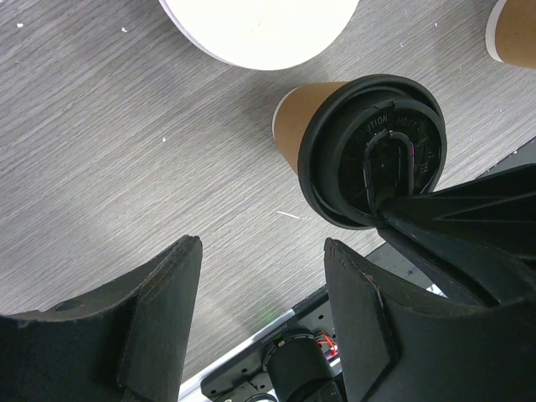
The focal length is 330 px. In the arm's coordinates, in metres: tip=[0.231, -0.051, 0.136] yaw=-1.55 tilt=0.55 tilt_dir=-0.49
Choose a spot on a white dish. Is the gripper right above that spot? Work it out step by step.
White dish: pixel (260, 25)
Where the gripper would land: (217, 166)
Offset right in the picture ≈ 0.029 m
Offset up in the picture ≈ 0.097 m
Picture right, in the arm's axes = (cos(yaw), sin(yaw)) = (cos(-1.55), sin(-1.55)) = (0.021, -1.000)
Picture up, in the arm's axes = (-sin(yaw), cos(yaw)) = (1.000, 0.021)
Move = offset right × picture right + offset up × picture up = 0.029 × (0.021, -1.000) + 0.097 × (1.000, 0.021) = (0.098, -0.027) m
Target = tip + move = (0.231, -0.051) + (0.098, -0.027) = (0.329, -0.078) m
Distance to move = √(0.098² + (-0.027)²) = 0.102 m
Lined up (within 0.02 m)? 0.102 ≥ 0.02, so no
